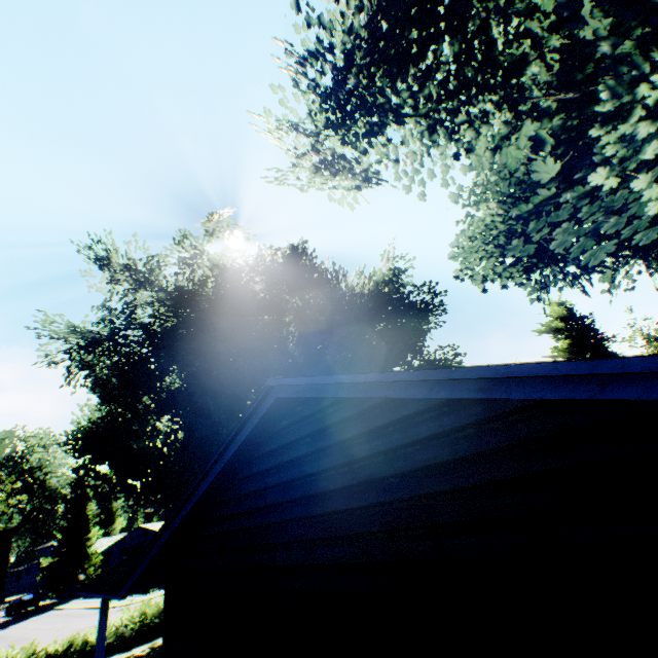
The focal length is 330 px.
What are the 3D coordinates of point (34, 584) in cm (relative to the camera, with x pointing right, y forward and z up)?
(-6161, 6881, -5344)

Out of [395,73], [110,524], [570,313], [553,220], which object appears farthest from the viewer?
[110,524]

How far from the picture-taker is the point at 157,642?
16.5 meters

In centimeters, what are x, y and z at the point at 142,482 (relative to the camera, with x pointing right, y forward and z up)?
(-944, 1664, -777)

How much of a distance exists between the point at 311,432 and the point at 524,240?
11.0 metres

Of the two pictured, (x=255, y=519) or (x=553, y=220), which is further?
(x=553, y=220)

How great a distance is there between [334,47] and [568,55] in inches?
207

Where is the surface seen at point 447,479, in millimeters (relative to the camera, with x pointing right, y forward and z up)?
(1009, 2795, -1280)

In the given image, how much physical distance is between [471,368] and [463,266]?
41.3 ft

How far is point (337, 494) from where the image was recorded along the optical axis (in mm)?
3656

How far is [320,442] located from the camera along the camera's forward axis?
4023mm

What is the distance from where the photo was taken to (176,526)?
5371mm

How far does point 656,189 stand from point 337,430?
7206 mm

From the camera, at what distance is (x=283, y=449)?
14.9ft

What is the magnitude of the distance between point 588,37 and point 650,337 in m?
61.5

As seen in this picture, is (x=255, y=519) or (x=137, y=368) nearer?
(x=255, y=519)

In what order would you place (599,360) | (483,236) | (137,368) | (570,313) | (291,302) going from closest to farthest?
(599,360) < (483,236) < (137,368) < (291,302) < (570,313)

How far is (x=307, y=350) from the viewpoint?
21.5 m

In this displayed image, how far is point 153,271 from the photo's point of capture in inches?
809

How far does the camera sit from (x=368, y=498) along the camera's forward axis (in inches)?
132

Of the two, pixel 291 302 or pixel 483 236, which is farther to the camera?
pixel 291 302

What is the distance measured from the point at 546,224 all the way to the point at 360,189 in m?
6.14

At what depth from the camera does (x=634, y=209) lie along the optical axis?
22.4 feet
